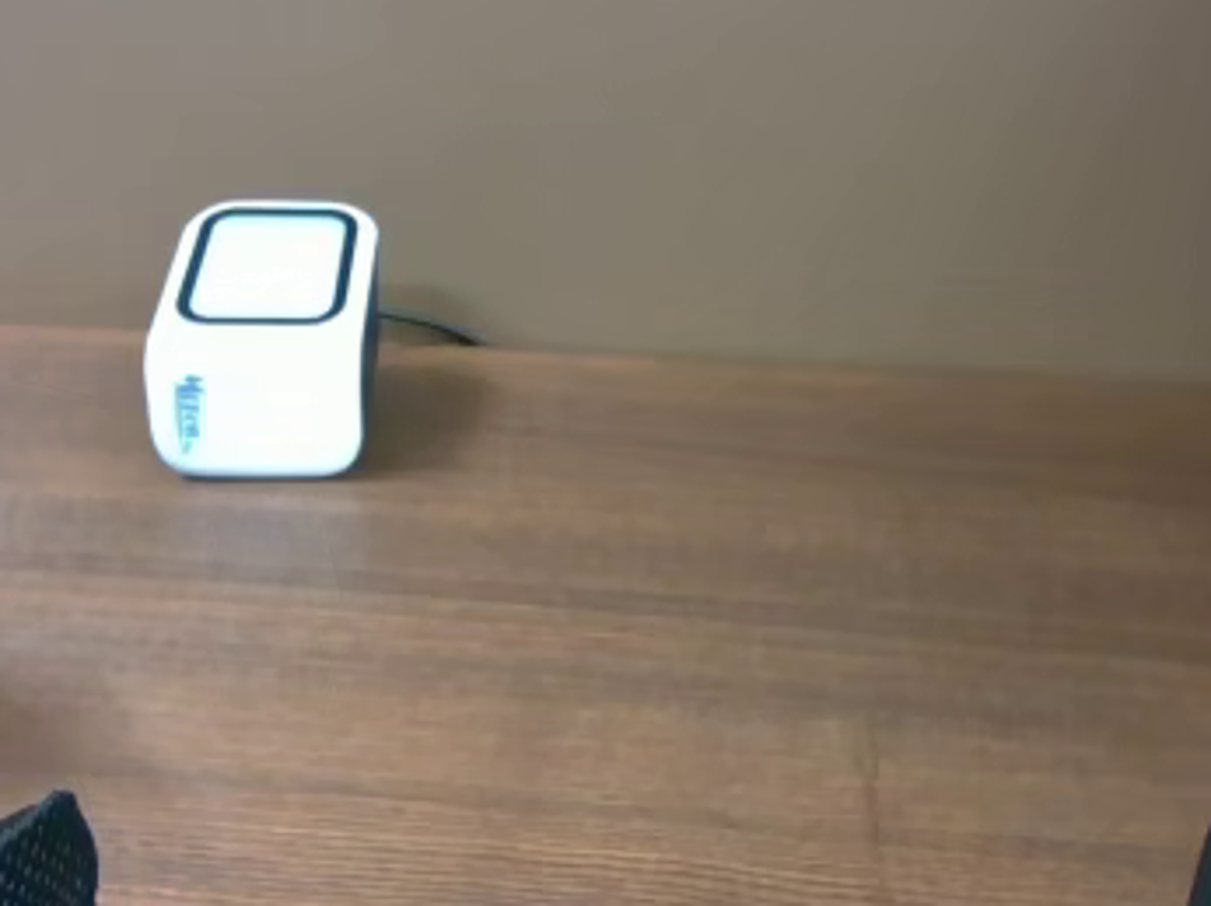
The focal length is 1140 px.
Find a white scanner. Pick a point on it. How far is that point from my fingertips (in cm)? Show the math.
Where the fingertips would meet: at (641, 864), depth ~ 9.5 cm
White scanner: at (260, 330), depth ~ 48.0 cm
Ahead = object depth - fingertip depth = 48.0 - 9.5 = 38.5 cm
Right of the fingertips ~ -16.2 cm
Down from the fingertips ~ -8.4 cm
Distance = sqrt(ahead**2 + right**2 + down**2) = sqrt(38.5**2 + (-16.2)**2 + (-8.4)**2) = 42.6 cm
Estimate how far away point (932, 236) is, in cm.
60.0
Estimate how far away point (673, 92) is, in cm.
56.9
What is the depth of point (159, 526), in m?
0.458
